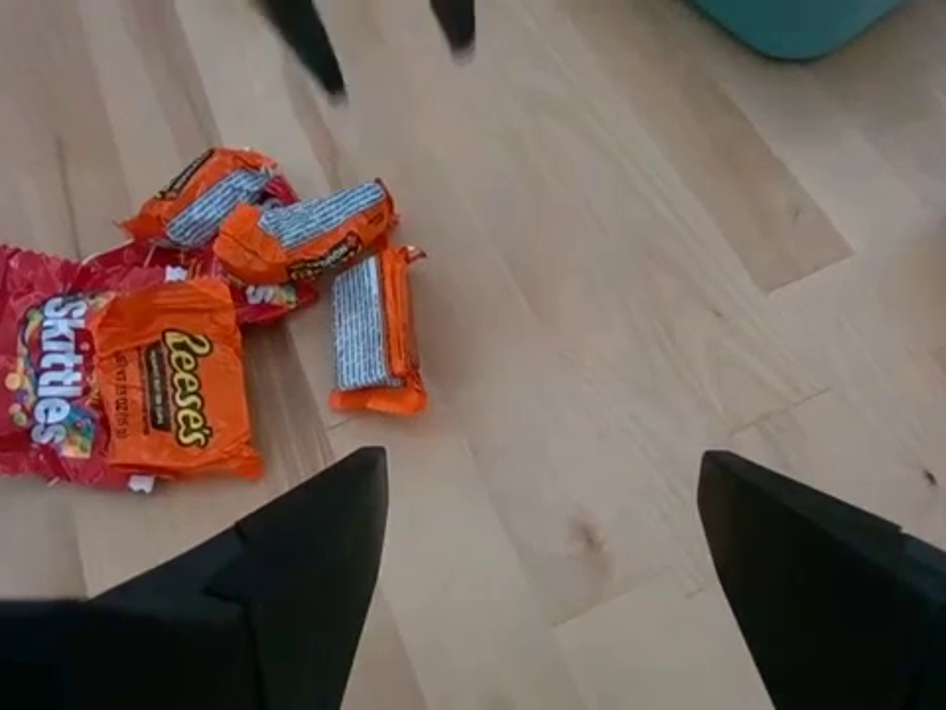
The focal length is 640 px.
If the image were spun half a turn in its own plane, would the orange pack located at (166, 332) lie to the left or right of the red candy pack located at (18, 423)?
Answer:
Left
Using only one horizontal arrow key, which one, right or left, walks a crosshair from the red candy pack located at (18, 423) onto the orange pack located at (166, 332)?
Answer:
Right
